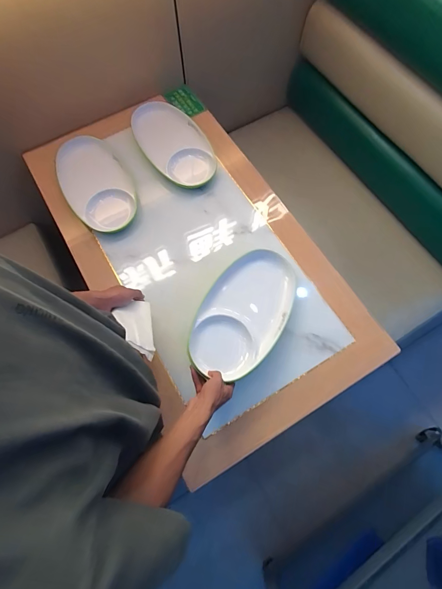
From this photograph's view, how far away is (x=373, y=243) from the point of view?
1236 millimetres

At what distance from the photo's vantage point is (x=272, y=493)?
1.339m

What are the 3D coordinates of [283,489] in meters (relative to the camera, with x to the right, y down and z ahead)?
(0.268, 0.829, 1.340)

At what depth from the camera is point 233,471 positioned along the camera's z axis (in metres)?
1.434

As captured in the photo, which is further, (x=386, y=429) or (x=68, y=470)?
(x=386, y=429)

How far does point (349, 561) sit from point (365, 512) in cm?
17.0

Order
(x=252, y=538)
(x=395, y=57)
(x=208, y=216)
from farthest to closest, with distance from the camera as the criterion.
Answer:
1. (x=208, y=216)
2. (x=252, y=538)
3. (x=395, y=57)

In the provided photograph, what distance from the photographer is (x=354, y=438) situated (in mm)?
1358

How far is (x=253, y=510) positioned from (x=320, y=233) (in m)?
1.201

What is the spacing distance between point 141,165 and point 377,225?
88.9cm

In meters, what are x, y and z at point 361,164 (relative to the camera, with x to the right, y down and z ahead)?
(0.530, -0.489, 1.188)

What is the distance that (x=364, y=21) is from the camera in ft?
3.077

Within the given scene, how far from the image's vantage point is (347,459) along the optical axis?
1318 mm

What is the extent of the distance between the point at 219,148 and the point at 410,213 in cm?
70.0

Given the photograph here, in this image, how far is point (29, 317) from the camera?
0.901ft

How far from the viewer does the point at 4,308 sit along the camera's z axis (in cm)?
25.2

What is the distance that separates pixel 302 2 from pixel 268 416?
1.324 metres

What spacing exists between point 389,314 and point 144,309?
951 mm

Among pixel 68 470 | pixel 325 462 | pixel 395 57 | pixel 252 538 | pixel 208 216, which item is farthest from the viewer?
pixel 208 216

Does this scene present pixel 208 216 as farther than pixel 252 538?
Yes

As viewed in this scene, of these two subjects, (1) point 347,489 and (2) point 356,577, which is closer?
(2) point 356,577

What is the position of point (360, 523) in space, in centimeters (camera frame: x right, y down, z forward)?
(51.1, 83.8, 115.2)

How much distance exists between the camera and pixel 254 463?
4.771ft
